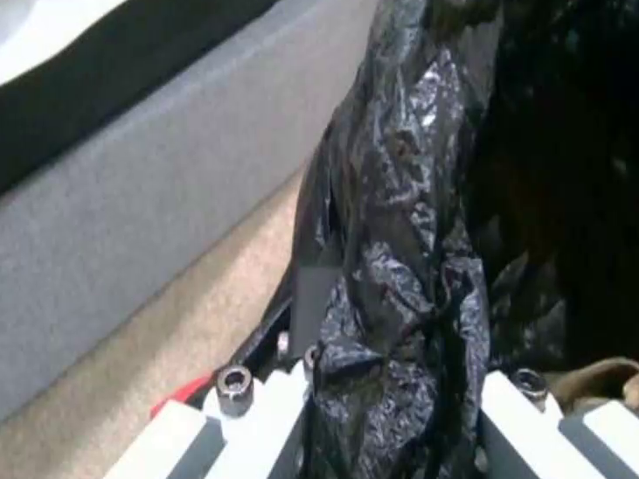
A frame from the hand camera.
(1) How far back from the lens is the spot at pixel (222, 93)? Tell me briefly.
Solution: From the viewpoint of this photo, the spot at pixel (222, 93) is 0.481 metres away.
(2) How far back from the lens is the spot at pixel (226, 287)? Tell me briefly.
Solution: From the viewpoint of this photo, the spot at pixel (226, 287) is 0.520 metres away.
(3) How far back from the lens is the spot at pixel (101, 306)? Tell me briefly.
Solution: From the viewpoint of this photo, the spot at pixel (101, 306) is 0.446 metres away.
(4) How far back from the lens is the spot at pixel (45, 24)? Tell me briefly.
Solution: From the viewpoint of this photo, the spot at pixel (45, 24) is 0.263 metres away.
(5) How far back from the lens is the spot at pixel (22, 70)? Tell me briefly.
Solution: From the viewpoint of this photo, the spot at pixel (22, 70) is 0.260 metres away.
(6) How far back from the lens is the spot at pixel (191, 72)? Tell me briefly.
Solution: From the viewpoint of this photo, the spot at pixel (191, 72) is 0.447 metres away.
